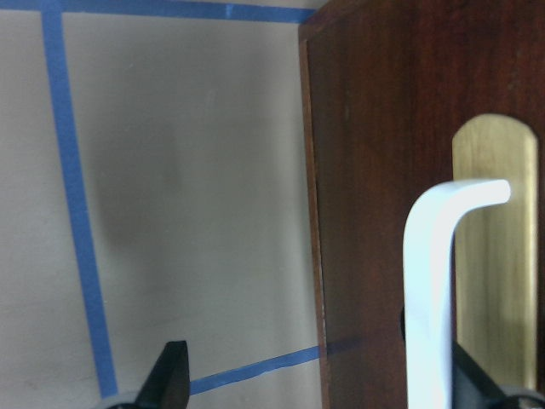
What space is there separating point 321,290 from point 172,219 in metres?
0.113

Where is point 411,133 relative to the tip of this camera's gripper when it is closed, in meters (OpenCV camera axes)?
(0.049, -0.090, 0.017)

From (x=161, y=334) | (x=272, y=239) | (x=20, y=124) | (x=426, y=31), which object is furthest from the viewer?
(x=272, y=239)

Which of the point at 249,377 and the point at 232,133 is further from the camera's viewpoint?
the point at 249,377

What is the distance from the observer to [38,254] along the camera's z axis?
8.71 inches

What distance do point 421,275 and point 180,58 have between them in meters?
0.190

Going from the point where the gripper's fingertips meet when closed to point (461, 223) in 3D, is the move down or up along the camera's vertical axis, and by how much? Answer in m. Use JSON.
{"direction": "up", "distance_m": 0.051}

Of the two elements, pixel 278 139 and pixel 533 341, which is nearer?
pixel 533 341

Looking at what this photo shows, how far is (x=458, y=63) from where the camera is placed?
0.494ft

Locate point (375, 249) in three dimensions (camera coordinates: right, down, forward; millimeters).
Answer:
(55, 23, 213)

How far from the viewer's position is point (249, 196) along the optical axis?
0.867ft

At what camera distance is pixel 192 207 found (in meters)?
0.251

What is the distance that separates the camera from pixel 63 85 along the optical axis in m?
0.218

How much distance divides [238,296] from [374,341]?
0.093 metres

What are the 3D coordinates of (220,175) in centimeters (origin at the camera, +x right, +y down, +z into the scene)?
(-3.5, -2.0, 25.6)

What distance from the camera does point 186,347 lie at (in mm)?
141

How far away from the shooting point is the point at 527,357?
12.7 centimetres

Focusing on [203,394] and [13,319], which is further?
[203,394]

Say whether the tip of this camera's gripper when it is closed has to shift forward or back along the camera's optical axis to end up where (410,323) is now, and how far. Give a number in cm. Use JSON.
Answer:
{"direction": "back", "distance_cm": 2.7}

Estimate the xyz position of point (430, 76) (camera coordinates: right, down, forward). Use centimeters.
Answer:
(6.5, -5.4, 16.4)

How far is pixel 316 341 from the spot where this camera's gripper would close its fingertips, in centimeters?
14.3

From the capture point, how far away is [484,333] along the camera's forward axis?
0.460 feet

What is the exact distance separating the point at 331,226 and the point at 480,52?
0.448 feet

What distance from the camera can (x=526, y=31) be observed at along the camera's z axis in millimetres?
126

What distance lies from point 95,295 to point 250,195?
4.43 inches

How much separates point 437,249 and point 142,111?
0.184 meters

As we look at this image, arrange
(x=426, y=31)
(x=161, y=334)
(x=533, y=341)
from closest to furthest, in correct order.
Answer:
(x=533, y=341) → (x=426, y=31) → (x=161, y=334)
